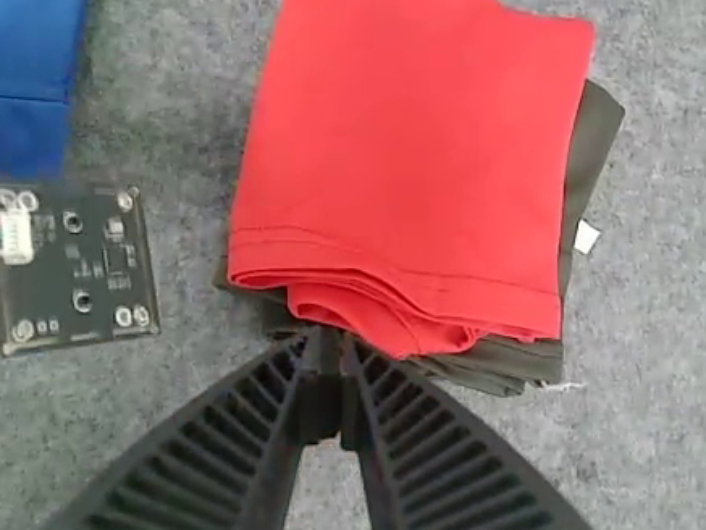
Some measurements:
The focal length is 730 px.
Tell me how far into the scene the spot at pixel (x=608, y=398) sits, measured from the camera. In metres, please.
0.382
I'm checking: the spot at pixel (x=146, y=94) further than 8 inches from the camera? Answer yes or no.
Yes.
